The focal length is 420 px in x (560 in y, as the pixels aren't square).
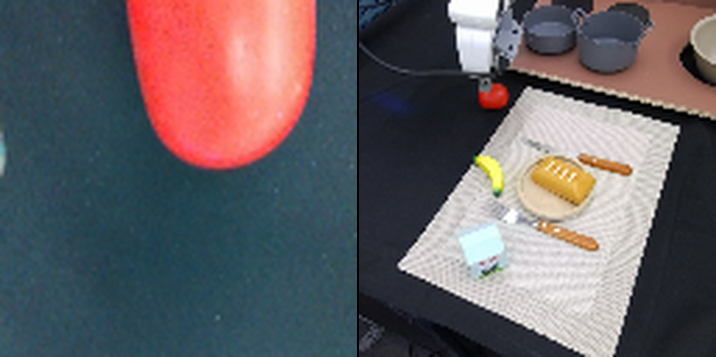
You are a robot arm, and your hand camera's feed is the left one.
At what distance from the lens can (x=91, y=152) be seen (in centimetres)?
14.8

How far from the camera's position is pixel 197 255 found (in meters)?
0.166

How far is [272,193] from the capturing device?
0.156 m

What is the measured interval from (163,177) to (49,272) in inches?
2.22

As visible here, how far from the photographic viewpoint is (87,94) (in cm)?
13.9

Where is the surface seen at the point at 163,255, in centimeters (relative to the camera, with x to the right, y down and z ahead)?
(-0.6, 2.3, 16.6)

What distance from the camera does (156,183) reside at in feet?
0.501

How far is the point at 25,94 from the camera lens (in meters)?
0.139

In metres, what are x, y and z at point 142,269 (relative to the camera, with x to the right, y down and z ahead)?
(-0.014, 0.027, 0.168)

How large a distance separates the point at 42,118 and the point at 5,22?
25 mm

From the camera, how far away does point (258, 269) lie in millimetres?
169

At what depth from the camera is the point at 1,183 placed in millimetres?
153

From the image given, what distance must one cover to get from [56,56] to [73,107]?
1.4cm

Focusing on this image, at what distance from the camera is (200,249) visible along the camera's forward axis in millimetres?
165

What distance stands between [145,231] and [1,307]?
0.066 metres

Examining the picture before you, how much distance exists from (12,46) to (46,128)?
0.073ft

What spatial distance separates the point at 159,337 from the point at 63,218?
5.9cm

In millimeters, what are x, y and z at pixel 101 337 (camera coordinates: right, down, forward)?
(-33, 52, 183)
